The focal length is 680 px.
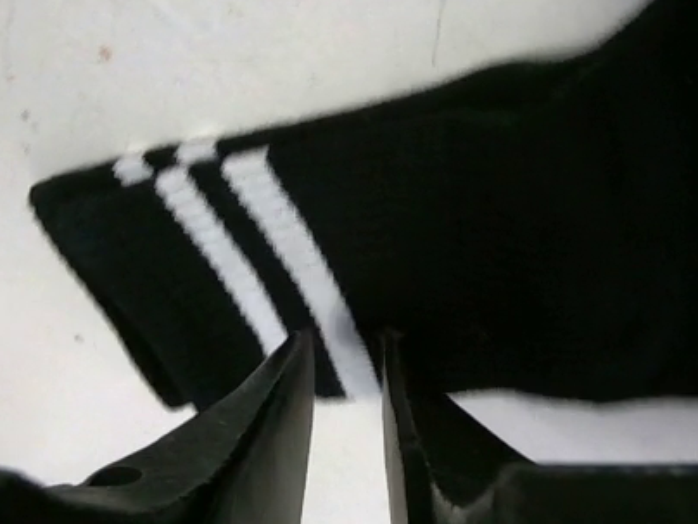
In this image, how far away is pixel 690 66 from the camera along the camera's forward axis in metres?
0.098

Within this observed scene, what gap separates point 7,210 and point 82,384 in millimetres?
71

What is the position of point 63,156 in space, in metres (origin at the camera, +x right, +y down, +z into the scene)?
(-0.067, -0.025, 0.160)

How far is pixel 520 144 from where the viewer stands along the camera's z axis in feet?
0.377

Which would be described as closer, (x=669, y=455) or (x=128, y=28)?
(x=128, y=28)

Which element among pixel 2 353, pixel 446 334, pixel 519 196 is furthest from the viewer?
pixel 2 353

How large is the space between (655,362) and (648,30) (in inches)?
2.60

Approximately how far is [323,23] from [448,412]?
0.225 feet

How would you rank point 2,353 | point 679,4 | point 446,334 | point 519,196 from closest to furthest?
point 679,4, point 519,196, point 446,334, point 2,353

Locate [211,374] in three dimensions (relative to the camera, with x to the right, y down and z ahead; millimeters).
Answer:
(-37, 30, 183)

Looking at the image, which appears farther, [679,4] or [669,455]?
[669,455]

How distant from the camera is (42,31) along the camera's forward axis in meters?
0.139

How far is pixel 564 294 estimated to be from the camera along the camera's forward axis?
0.428ft

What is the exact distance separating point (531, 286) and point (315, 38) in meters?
0.062

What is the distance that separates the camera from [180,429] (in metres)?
0.095

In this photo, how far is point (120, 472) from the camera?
7.7 centimetres

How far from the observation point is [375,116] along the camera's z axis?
0.123m

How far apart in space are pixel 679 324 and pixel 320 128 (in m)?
0.077

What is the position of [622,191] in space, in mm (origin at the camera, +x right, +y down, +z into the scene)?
(47, -12, 114)

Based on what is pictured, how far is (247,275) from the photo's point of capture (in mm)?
156

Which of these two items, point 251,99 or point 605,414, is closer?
point 251,99

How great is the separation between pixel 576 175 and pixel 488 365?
0.172ft

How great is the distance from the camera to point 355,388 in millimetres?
170
